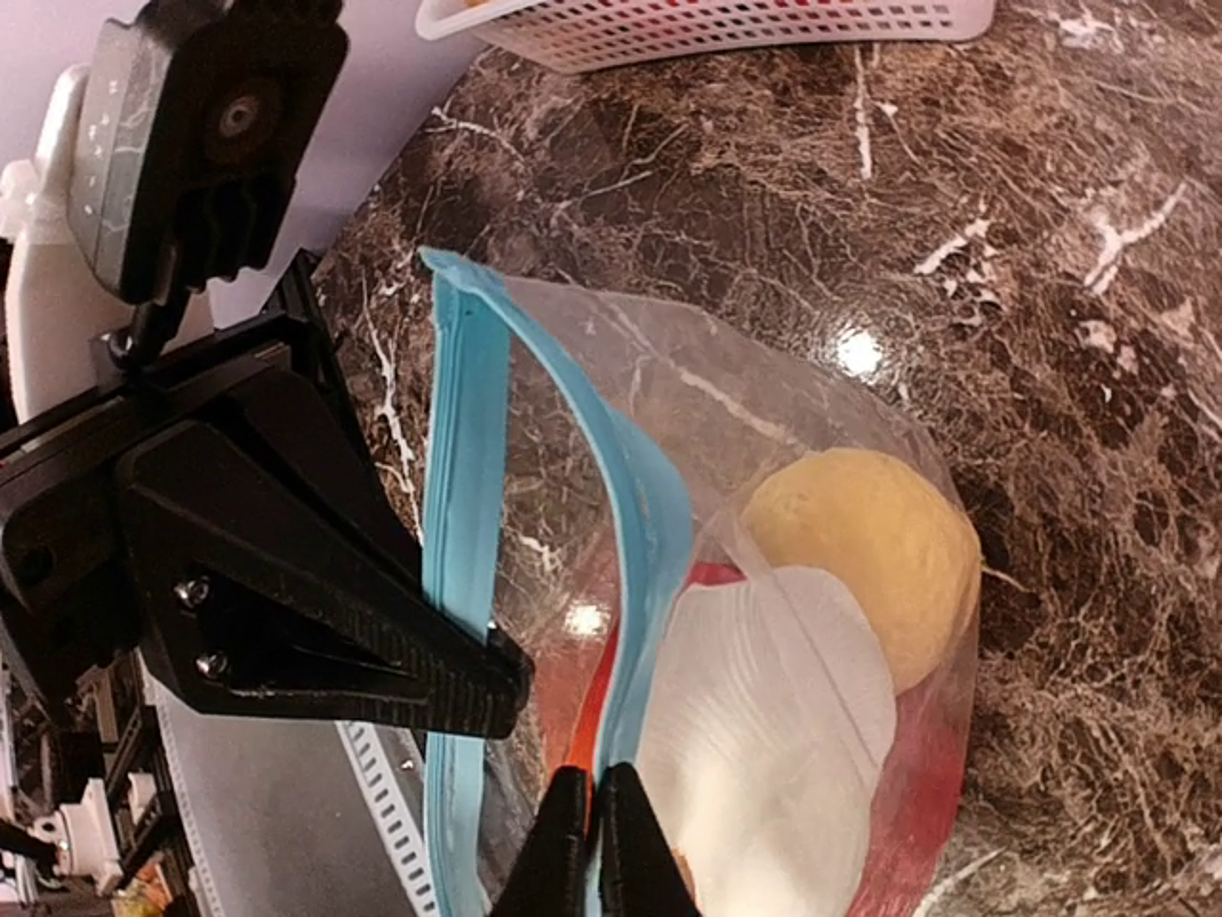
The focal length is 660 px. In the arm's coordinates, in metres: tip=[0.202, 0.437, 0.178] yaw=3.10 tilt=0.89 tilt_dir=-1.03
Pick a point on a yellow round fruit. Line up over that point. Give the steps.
Yellow round fruit: at (854, 514)
Going straight down, the gripper lands at: (740, 737)
Error right in the image ≈ 0.023 m
Error up in the image ≈ 0.055 m
Image right, in the arm's axes = (cos(yaw), sin(yaw)) = (cos(3.10), sin(3.10)) = (-0.999, 0.042)
Image up, in the arm's axes = (-sin(yaw), cos(yaw)) = (-0.042, -0.999)
Move = error right * image right + error up * image up = 0.023 * (-0.999, 0.042) + 0.055 * (-0.042, -0.999) = (-0.025, -0.054) m
Goal = tip + move = (0.202, 0.437) + (-0.025, -0.054) = (0.177, 0.383) m
Length of the move = sqrt((-0.025)^2 + (-0.054)^2) = 0.060 m
Lined up already (within 0.02 m)? 0.060 >= 0.02, so no
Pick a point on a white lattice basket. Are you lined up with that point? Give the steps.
White lattice basket: at (569, 37)
Going straight down, the gripper lands at: (740, 737)
Error right in the image ≈ -0.091 m
Error up in the image ≈ 0.342 m
Image right, in the arm's axes = (cos(yaw), sin(yaw)) = (cos(3.10), sin(3.10)) = (-0.999, 0.042)
Image up, in the arm's axes = (-sin(yaw), cos(yaw)) = (-0.042, -0.999)
Move = error right * image right + error up * image up = -0.091 * (-0.999, 0.042) + 0.342 * (-0.042, -0.999) = (0.077, -0.345) m
Goal = tip + move = (0.202, 0.437) + (0.077, -0.345) = (0.279, 0.092) m
Length of the move = sqrt(0.077^2 + (-0.345)^2) = 0.353 m
Lined up (within 0.02 m)? 0.353 >= 0.02, so no
